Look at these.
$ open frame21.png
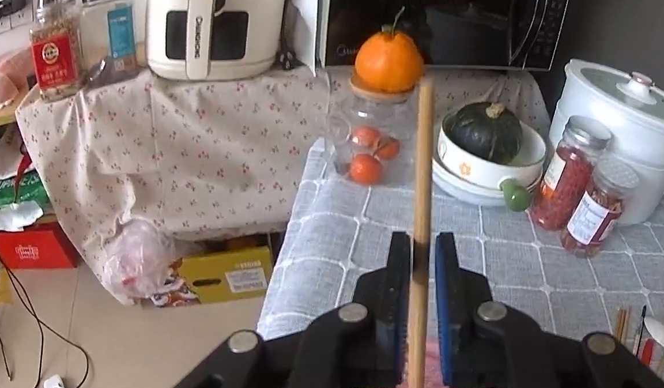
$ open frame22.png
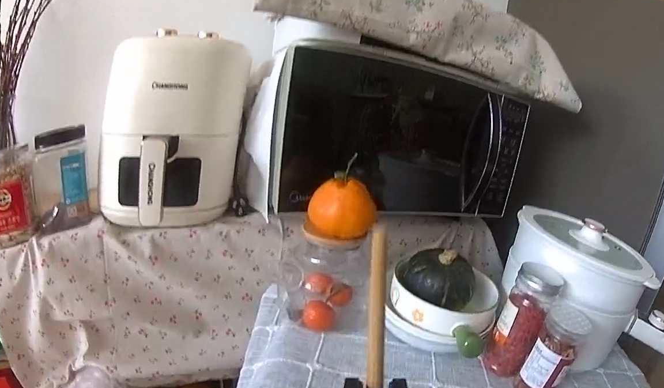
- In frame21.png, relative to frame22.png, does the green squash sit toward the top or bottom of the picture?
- top
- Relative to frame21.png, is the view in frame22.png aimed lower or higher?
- higher
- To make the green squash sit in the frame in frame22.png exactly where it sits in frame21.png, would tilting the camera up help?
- no
